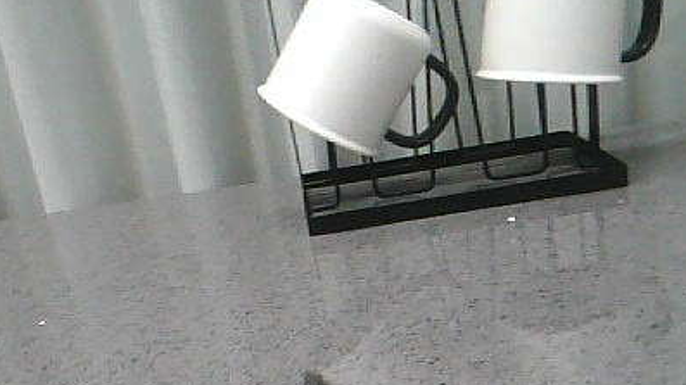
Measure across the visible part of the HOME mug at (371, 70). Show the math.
Actual size ≈ 8.8 cm
Endpoints: (332, 143), (401, 17)
Size in pixels = √((401 - 332)² + (143 - 17)²) = 144 px
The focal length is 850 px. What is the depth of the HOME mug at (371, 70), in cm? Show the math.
Depth = focal length × actual size / size in pixels = 850 × 8.8 / 144 = 51.9 cm
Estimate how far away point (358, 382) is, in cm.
39.4
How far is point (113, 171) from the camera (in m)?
0.796
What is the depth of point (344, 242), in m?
0.585
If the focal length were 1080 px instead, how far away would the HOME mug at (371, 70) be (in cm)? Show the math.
Depth = focal length × actual size / size in pixels = 1080 × 8.8 / 144 = 66.0 cm
